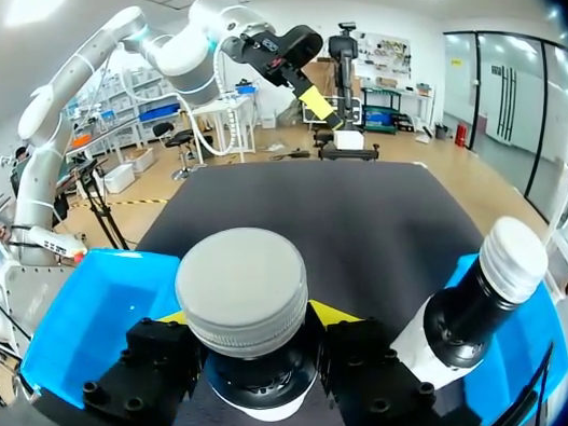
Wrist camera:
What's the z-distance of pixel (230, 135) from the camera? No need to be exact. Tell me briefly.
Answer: In camera coordinates, pixel (230, 135) has a depth of 2.9 m.
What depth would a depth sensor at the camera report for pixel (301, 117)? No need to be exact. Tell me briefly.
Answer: The z-distance from the camera to pixel (301, 117) is 3.7 m.
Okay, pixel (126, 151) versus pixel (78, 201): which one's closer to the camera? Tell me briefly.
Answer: Of pixel (126, 151) and pixel (78, 201), the lower depth value goes to pixel (78, 201).
